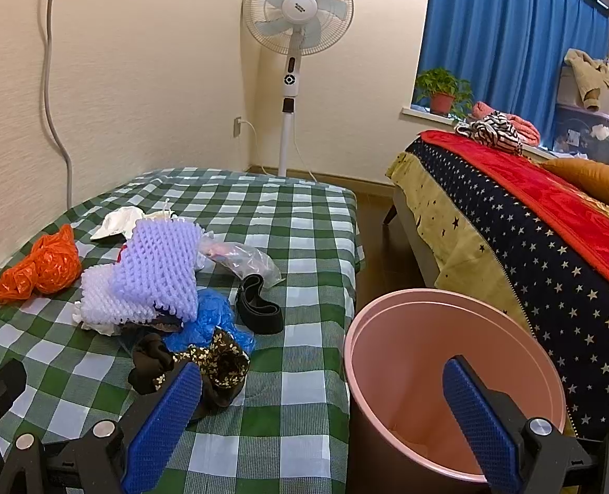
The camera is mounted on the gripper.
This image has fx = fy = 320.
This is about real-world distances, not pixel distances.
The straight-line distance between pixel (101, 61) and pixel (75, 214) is 0.284 m.
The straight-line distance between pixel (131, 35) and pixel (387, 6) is 1.286 m.
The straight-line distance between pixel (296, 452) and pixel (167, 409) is 0.129 m.
